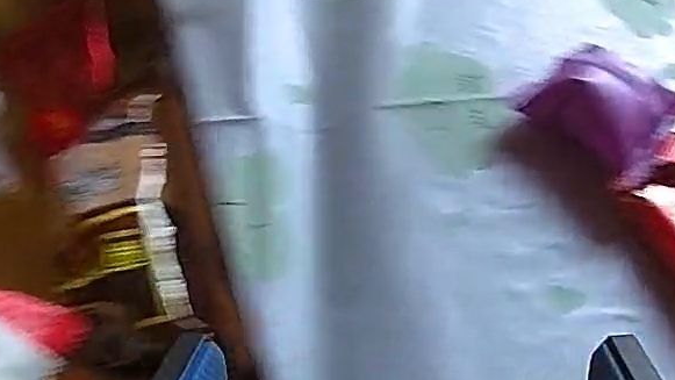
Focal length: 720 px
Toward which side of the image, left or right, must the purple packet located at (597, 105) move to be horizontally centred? Left
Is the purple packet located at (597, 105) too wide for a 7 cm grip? No
